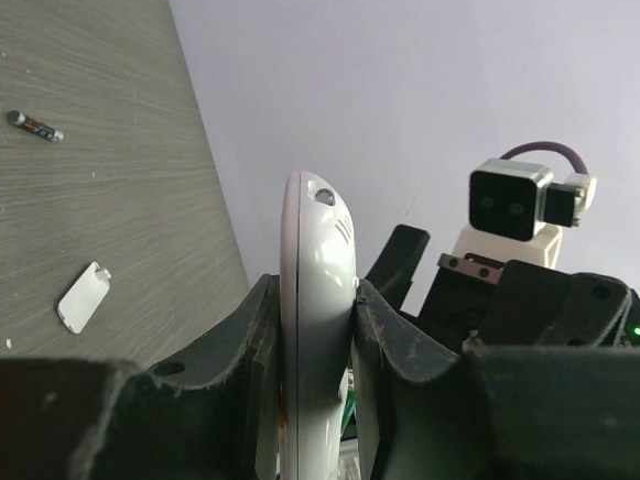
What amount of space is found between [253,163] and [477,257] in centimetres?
57.4

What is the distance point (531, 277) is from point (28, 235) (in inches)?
12.38

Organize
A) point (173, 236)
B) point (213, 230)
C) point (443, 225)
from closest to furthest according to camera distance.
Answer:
point (173, 236) < point (213, 230) < point (443, 225)

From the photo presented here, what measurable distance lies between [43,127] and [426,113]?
0.599 m

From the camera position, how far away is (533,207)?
0.242m

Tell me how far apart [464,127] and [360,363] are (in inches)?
28.75

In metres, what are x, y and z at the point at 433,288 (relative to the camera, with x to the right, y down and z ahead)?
(0.072, 0.031, 0.273)

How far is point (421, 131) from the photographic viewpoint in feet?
2.475

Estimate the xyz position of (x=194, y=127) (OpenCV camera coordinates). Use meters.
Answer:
(-0.200, -0.180, 0.686)

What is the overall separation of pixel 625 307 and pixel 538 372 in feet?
0.661

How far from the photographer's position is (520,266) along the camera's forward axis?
234 millimetres

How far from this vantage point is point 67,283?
1.031 feet

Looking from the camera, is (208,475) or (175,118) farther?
(175,118)

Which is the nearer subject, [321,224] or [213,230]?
[321,224]

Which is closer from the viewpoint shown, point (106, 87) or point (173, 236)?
point (106, 87)

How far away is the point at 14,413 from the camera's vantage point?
32 millimetres

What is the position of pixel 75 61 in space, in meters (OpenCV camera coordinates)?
(-0.224, -0.164, 0.393)

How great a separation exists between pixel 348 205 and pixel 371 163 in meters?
0.085

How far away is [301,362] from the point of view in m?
0.103

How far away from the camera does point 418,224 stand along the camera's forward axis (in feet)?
2.559

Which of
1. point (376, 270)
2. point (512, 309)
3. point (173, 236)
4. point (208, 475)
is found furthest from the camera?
point (173, 236)

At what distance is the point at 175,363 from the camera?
0.256 feet

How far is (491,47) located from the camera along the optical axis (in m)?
0.727
